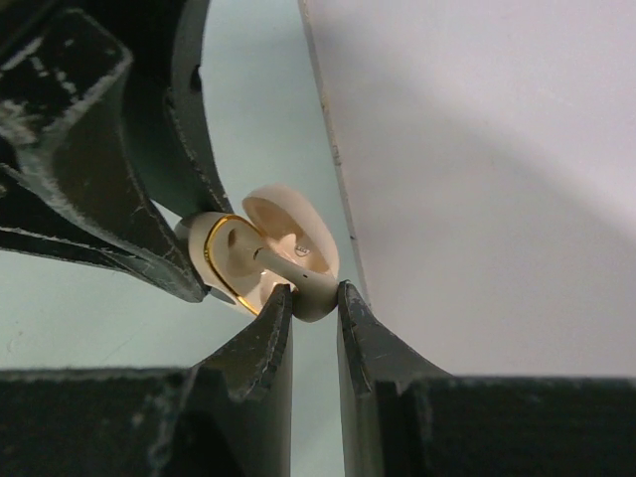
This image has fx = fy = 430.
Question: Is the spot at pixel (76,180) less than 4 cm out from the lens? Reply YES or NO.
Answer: NO

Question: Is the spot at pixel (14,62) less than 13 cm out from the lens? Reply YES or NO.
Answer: YES

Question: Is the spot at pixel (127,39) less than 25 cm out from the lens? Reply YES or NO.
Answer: YES

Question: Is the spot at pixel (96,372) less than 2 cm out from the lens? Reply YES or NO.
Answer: NO

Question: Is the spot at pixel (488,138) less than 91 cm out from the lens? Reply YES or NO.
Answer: YES

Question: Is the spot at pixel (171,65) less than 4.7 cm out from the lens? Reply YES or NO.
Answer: NO

